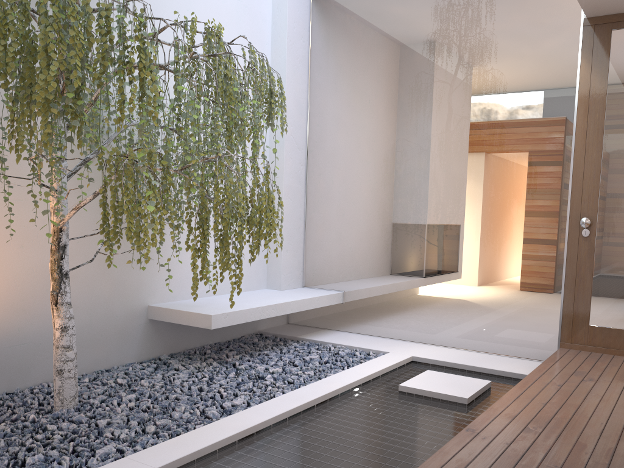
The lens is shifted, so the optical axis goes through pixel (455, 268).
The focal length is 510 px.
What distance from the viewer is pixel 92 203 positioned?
3.43m

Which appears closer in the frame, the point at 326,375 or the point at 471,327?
the point at 326,375

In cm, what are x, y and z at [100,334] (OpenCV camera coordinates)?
(-245, 45, 355)

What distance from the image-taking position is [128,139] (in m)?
3.39

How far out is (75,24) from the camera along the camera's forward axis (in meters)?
1.83

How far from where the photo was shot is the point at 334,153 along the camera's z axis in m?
4.81

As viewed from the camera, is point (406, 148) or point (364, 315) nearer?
point (406, 148)

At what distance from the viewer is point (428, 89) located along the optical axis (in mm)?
4348

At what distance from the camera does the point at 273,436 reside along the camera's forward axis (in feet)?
8.68

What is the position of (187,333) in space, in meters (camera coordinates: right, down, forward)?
(-2.17, 0.53, 4.16)

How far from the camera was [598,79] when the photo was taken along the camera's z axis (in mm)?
3744

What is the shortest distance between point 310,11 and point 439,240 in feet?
8.40

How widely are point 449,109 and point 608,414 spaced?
279cm

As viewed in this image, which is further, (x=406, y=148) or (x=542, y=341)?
(x=406, y=148)

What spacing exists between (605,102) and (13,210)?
3861 mm

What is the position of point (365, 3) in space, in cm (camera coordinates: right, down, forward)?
(-85, -236, 456)

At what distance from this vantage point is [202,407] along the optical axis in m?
2.93

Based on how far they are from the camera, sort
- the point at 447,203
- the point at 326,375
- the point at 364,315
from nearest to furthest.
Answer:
the point at 326,375 → the point at 447,203 → the point at 364,315

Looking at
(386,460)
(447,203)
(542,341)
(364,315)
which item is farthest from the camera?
(364,315)

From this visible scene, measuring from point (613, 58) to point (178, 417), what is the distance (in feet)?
11.9

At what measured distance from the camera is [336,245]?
4.87 m

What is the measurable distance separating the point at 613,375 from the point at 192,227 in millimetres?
2637

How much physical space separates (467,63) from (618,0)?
1253mm
